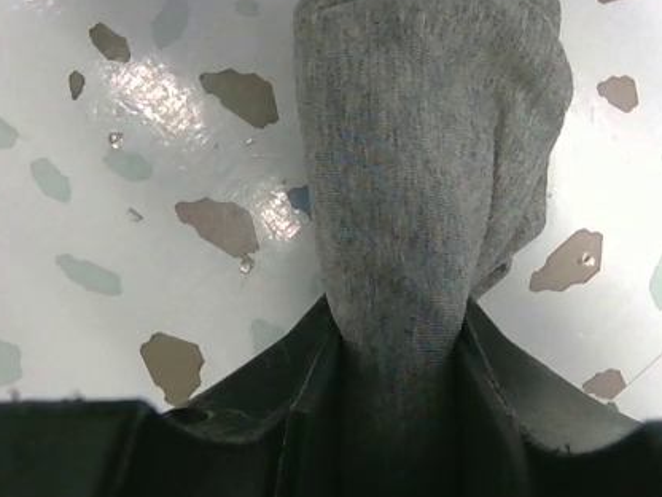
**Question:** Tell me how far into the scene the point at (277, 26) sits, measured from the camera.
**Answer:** Around 14.1 cm.

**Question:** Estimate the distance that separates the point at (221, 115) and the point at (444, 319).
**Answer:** It comes to 7.3 cm.

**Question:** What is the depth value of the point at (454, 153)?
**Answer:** Looks like 10.7 cm.

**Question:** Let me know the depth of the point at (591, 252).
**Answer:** Estimated at 14.6 cm.

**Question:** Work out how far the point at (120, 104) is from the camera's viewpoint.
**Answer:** It's 14.8 cm away.

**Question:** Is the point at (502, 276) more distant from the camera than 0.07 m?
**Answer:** yes

